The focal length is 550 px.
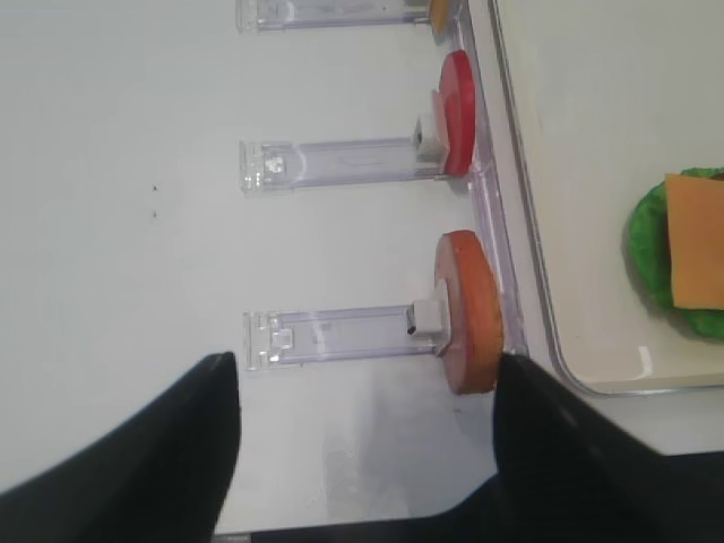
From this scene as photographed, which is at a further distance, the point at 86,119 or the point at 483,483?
the point at 86,119

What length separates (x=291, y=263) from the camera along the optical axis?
0.382 m

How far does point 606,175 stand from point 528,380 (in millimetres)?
353

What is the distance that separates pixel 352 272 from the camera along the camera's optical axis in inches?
15.04

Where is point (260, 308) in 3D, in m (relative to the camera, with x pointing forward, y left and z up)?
(0.372, 0.069, -0.041)

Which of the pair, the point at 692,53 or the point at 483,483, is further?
the point at 692,53

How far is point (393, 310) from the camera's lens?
0.374 meters

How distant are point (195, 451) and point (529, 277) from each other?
32.5cm

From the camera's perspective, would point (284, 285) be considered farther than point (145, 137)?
No

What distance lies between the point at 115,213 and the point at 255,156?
0.342 feet

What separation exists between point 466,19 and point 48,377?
1.303 ft

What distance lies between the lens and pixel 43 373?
0.355 meters

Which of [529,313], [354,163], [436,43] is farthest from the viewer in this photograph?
[436,43]

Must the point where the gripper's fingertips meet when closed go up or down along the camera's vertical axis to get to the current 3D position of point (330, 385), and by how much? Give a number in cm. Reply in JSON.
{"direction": "down", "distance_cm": 6.1}

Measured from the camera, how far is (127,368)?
0.357 m

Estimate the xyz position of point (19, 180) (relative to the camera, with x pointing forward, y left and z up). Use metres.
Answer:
(0.395, 0.243, 0.047)

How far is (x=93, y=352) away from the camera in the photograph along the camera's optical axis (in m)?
0.360

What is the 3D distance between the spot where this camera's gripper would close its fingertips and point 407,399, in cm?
24.7

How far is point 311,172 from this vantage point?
0.404 m

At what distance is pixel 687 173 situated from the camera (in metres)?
0.385

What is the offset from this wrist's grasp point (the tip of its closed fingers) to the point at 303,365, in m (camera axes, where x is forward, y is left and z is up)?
(0.240, 0.040, -0.050)

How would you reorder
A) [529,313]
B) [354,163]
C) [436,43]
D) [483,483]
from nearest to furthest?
[483,483] < [529,313] < [354,163] < [436,43]

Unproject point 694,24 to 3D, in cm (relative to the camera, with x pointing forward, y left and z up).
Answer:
(45.4, -26.9, 18.1)

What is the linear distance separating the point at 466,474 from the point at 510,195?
7.53 inches

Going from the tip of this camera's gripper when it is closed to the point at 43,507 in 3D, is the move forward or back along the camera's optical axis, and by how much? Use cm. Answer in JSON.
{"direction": "back", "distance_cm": 5.6}

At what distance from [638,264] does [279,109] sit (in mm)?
275

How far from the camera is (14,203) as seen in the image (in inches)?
15.34
